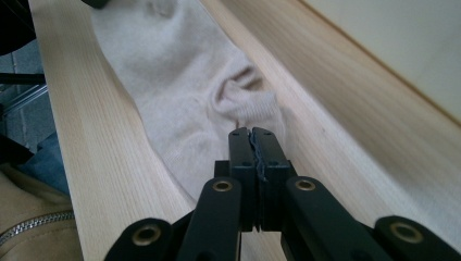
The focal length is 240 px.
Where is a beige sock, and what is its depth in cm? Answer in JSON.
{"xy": [190, 79], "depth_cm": 16.7}
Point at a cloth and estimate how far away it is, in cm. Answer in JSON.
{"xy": [48, 241], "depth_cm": 17.5}
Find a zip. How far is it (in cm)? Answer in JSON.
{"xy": [53, 218], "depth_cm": 18.8}
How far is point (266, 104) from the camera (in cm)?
13.4
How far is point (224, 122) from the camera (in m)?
0.134
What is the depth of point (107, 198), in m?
0.151
